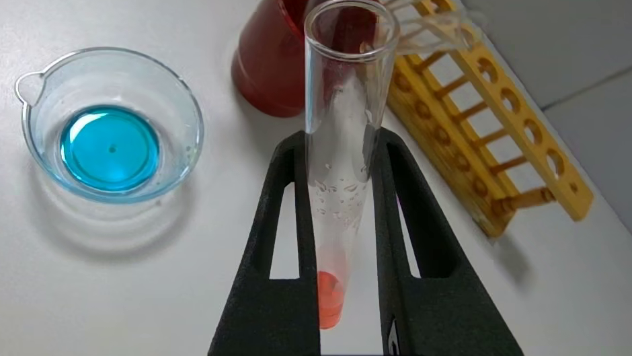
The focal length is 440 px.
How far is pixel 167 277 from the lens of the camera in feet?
0.82

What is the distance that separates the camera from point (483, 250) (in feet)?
1.31

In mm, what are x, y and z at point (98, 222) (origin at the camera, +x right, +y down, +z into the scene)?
(-121, 25, 240)

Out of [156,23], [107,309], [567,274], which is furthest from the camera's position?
[567,274]

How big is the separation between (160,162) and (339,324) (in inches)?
6.23

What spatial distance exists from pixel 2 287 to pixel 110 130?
0.327ft

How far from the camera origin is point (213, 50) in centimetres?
31.4

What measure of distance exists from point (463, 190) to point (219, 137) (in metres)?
0.22

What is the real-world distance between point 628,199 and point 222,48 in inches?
19.72

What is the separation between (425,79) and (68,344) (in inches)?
13.57

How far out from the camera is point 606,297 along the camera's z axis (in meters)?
0.48

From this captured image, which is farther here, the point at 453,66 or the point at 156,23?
the point at 453,66

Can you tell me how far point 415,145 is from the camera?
0.39 metres

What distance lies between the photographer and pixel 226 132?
0.980 feet

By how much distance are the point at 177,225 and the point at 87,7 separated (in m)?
0.15

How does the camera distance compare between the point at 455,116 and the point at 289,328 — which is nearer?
the point at 289,328

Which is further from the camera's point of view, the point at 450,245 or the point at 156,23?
the point at 156,23

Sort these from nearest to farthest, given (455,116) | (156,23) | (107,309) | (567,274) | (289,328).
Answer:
(289,328)
(107,309)
(156,23)
(455,116)
(567,274)

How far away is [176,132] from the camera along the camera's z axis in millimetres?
278

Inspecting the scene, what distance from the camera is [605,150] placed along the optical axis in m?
0.51

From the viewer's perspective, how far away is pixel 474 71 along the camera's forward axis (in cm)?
32.5

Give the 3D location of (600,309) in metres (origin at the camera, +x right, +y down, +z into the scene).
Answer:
(0.295, 0.136, 0.465)

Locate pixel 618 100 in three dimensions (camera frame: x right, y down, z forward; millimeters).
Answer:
(325, -83, 475)
